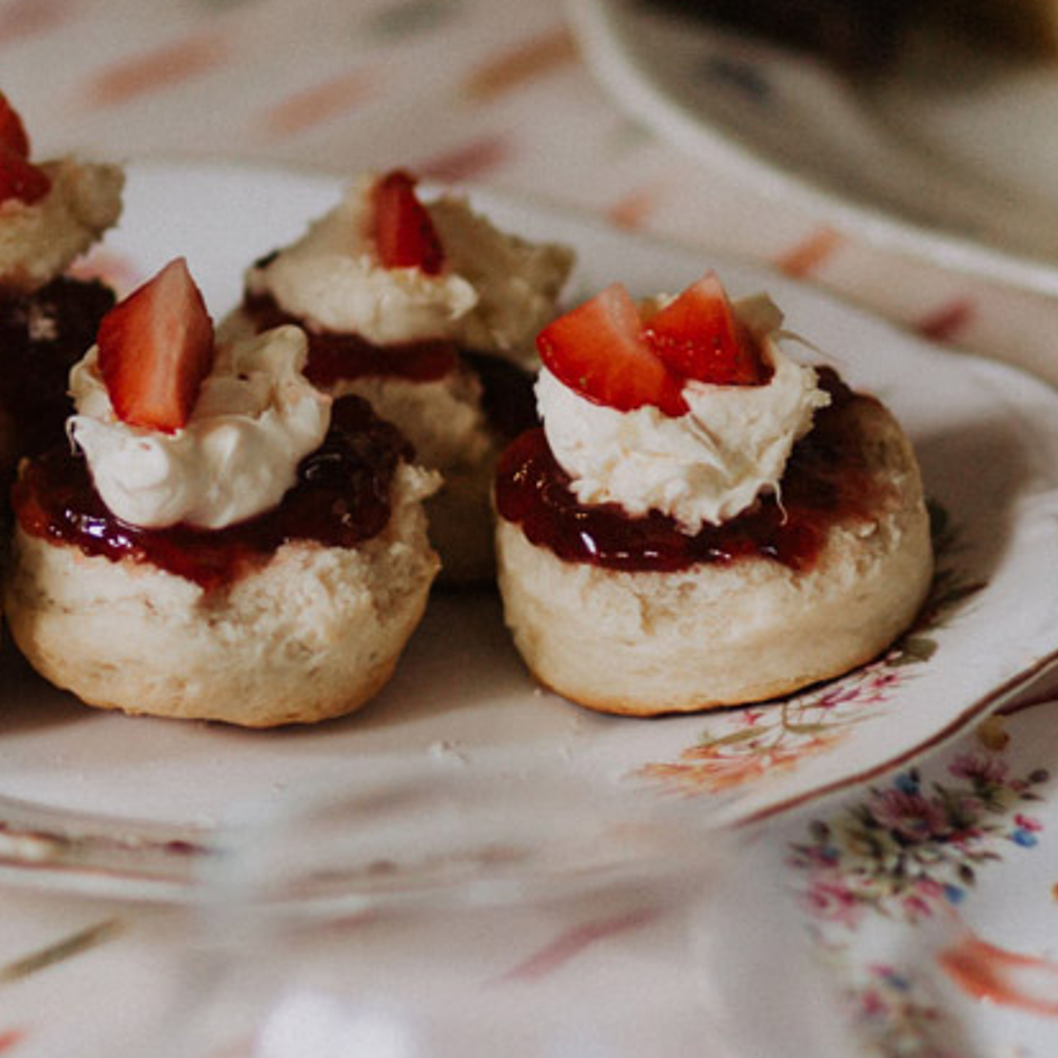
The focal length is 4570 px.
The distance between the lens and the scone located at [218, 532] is 61.4 cm.
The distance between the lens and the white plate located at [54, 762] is 61.8 cm.
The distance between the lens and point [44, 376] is 65.0 cm.
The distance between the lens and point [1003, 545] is 65.1 cm.
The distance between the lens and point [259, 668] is 61.2 cm.
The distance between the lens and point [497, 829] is 49.3 cm.
